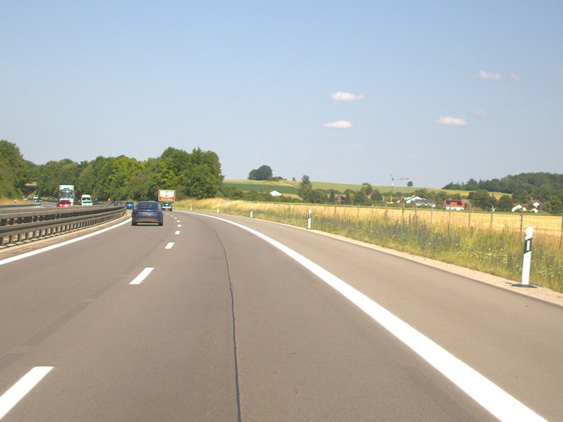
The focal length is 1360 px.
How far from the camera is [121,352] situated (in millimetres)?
13170

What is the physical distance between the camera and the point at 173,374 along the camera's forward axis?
11.7 meters

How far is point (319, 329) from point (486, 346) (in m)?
2.33

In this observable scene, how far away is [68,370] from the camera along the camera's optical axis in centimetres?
1182

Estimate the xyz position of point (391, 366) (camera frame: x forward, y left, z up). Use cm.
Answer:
(1231, -100, -140)

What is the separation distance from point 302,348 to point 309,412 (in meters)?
4.20

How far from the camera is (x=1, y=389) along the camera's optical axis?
10.6 meters

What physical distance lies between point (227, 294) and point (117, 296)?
1703 mm

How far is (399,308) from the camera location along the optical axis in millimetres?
18722

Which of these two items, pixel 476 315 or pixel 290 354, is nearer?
pixel 290 354

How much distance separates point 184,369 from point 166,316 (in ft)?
17.5

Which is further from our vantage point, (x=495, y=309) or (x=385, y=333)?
(x=495, y=309)

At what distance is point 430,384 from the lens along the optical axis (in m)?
11.2

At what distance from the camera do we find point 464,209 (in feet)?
166

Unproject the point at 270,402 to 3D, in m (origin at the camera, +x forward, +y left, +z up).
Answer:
(10.14, 0.08, -1.42)

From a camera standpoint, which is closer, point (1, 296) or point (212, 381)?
point (212, 381)

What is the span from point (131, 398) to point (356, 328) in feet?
19.8

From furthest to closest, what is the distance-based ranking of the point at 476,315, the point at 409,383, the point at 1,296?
1. the point at 1,296
2. the point at 476,315
3. the point at 409,383

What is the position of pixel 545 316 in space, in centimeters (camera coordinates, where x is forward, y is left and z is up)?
(1774, -344, -137)

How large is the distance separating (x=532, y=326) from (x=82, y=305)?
625cm

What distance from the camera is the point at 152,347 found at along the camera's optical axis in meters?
13.7

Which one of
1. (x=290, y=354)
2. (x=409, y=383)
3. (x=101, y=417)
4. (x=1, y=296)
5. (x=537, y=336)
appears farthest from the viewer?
(x=1, y=296)

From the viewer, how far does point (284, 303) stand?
19157 millimetres
